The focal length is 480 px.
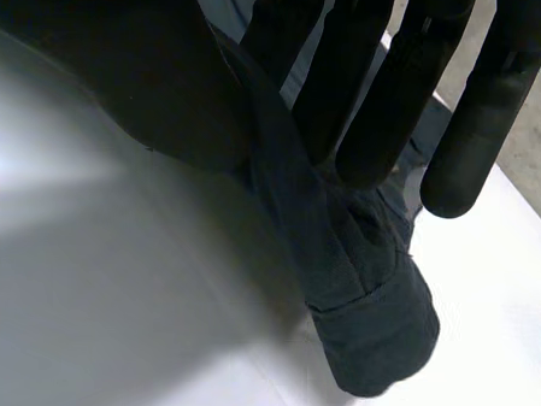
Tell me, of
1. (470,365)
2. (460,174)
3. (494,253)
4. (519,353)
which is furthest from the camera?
(494,253)

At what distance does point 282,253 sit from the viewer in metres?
0.213

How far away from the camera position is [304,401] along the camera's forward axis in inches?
6.66

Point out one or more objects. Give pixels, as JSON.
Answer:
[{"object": "cloth", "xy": [374, 302]}]

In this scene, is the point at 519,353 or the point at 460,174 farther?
the point at 519,353

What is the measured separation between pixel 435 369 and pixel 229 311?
0.395 ft

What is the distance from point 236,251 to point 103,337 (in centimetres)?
6.9

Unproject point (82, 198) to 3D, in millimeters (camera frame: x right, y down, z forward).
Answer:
(-63, -2, 164)

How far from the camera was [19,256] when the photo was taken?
5.47 inches

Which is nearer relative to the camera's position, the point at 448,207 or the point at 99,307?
the point at 448,207

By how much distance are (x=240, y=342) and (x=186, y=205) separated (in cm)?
5.9

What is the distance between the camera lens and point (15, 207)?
0.147 meters

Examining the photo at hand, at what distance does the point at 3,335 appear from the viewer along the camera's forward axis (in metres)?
0.124

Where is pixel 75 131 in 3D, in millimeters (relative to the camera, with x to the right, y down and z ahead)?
(-72, -26, 181)

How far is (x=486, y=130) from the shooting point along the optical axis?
115 mm

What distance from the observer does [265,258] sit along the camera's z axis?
204 mm

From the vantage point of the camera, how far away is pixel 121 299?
15.0 centimetres

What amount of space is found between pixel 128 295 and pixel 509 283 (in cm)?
32.0
